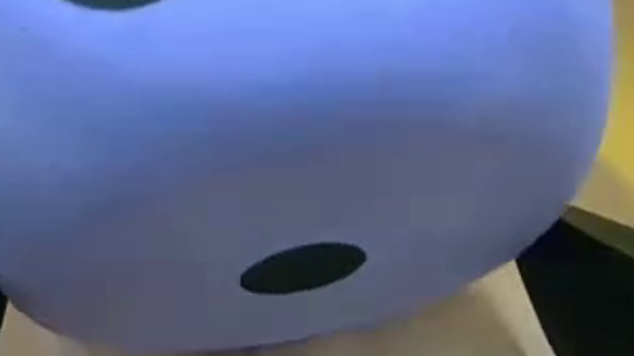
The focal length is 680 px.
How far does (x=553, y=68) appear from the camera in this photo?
7.3 centimetres

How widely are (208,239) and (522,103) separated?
3.5 centimetres

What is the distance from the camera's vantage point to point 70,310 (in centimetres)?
8.3

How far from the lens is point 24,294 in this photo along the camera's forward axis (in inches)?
3.12

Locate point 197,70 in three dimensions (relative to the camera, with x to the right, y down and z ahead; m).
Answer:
(-0.011, -0.010, 0.061)

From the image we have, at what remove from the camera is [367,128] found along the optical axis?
0.218 feet

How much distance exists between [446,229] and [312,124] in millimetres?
28

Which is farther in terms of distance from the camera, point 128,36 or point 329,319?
point 329,319

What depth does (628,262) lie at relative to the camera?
91 mm

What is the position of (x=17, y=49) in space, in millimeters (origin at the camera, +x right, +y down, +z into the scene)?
(-29, -12, 62)

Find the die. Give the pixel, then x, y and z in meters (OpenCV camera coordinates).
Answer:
(258,40), at (-0.005, -0.013, 0.062)

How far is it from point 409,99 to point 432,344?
74 mm

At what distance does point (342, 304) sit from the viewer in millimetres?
96

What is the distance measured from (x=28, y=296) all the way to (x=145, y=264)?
0.056 ft

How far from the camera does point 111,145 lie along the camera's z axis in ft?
0.206

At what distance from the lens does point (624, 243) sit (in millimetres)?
94

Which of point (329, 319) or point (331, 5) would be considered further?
point (329, 319)
